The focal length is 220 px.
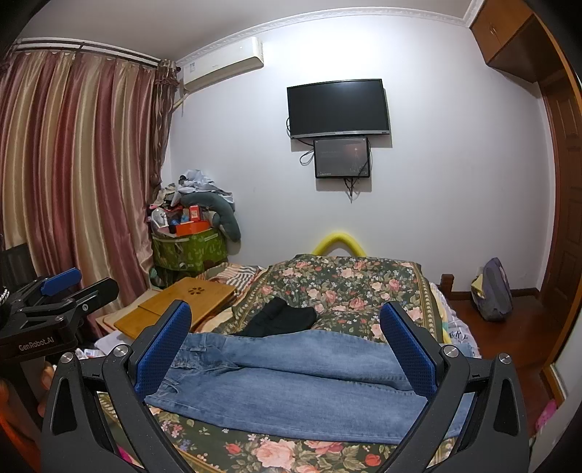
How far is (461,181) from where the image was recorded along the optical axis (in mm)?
1240

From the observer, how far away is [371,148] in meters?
1.440

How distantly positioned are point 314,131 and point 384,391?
1581mm

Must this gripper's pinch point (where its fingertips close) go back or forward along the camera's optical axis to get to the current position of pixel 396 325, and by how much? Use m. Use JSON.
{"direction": "back", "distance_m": 0.034}

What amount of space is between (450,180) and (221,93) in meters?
2.082

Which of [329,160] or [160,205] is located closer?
[329,160]

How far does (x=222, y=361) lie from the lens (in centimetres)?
45.2

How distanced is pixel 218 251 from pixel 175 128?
1.428m

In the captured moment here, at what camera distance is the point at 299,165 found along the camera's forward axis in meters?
1.667

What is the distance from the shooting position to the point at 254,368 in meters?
0.413

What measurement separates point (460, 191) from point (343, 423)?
1705 millimetres

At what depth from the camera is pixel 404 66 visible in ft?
3.721

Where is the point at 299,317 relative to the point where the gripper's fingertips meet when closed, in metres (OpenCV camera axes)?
(0.049, 0.220, 0.600)

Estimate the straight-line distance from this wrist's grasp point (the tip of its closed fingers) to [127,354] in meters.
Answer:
0.091

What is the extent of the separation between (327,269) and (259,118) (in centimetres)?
139.9

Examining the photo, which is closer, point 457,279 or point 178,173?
point 457,279

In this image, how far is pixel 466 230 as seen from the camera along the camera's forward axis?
130.7 centimetres

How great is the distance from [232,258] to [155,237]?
30.46 inches

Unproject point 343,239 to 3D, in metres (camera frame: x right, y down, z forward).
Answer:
(0.441, -0.013, 1.666)

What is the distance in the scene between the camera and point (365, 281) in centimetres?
85.7

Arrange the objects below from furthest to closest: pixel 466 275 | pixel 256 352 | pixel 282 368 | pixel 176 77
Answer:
pixel 176 77 > pixel 466 275 > pixel 256 352 > pixel 282 368

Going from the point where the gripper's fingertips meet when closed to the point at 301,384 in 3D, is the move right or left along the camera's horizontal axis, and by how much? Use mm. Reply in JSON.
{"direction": "right", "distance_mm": 29}

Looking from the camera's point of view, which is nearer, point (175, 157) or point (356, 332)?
point (356, 332)

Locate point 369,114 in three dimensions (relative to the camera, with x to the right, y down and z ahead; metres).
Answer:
(0.592, -0.892, 1.309)

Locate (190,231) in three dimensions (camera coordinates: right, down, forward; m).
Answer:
(-0.719, -0.074, 1.610)

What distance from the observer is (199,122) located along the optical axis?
1.870 meters

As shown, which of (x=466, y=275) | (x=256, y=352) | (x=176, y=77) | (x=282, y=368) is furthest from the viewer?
(x=176, y=77)
